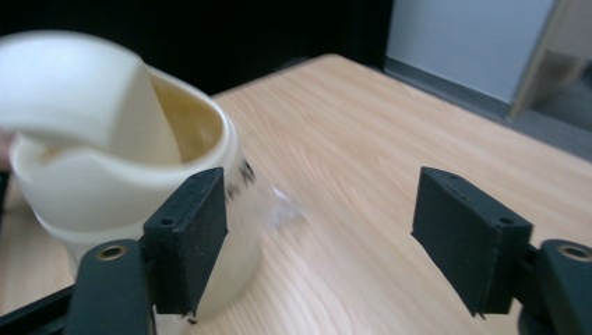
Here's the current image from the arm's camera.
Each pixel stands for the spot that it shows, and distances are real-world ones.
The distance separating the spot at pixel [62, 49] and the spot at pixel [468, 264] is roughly 20.3 cm.
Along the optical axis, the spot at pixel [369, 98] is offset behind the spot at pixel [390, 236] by 19.7 cm.
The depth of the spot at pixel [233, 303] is 26.2 cm.
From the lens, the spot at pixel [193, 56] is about 127.0 cm away.
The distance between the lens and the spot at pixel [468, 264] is 7.6 cm.
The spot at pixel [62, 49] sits 15.7 cm from the camera.
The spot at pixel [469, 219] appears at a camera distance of 7.4 cm.
